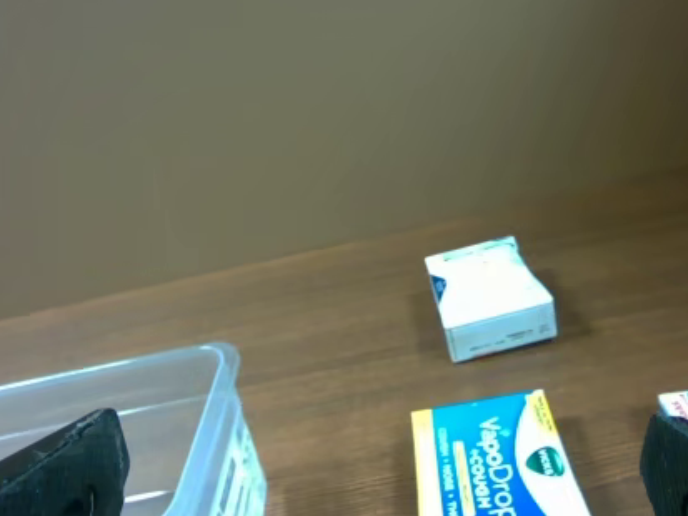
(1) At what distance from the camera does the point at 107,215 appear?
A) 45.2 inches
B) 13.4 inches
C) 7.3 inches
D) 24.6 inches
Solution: D
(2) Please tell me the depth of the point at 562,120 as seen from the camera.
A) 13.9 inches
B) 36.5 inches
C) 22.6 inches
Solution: C
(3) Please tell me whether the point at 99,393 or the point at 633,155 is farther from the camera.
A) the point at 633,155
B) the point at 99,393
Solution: A
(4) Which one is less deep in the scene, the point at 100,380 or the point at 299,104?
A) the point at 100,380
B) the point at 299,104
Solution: A
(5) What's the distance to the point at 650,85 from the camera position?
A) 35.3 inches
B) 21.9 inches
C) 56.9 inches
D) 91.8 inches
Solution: B
